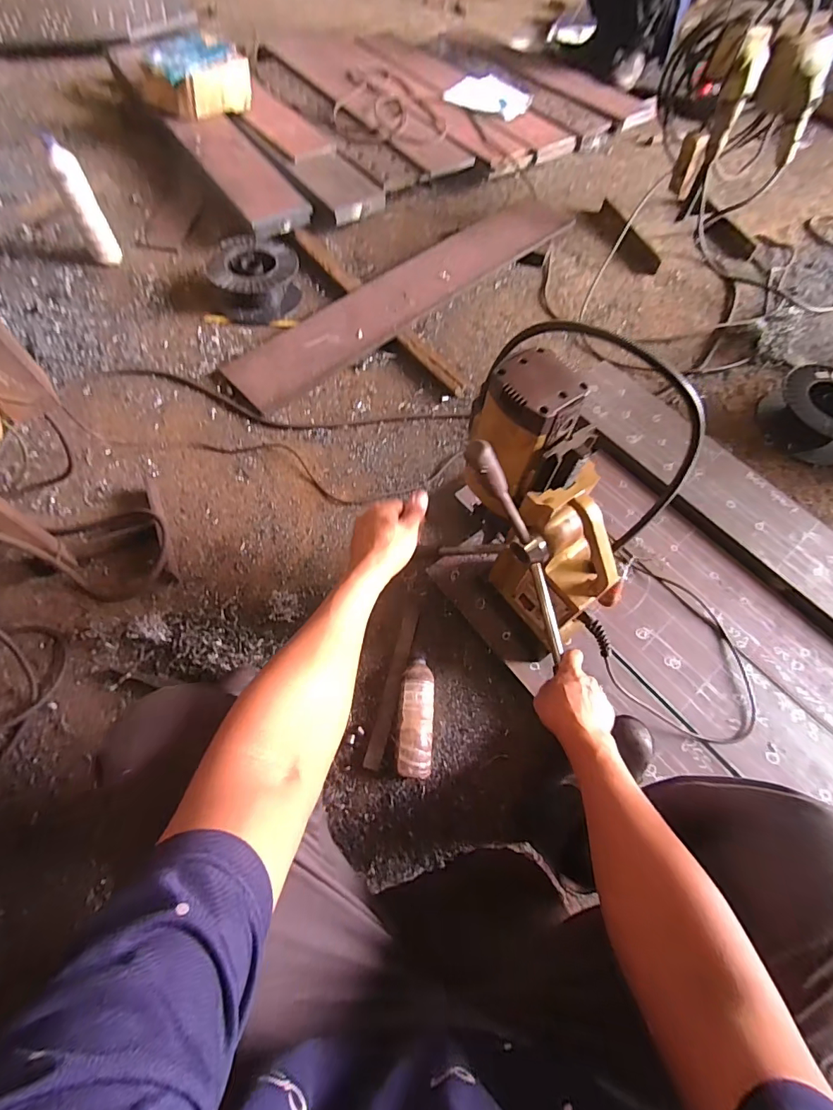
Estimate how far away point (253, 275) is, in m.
1.325
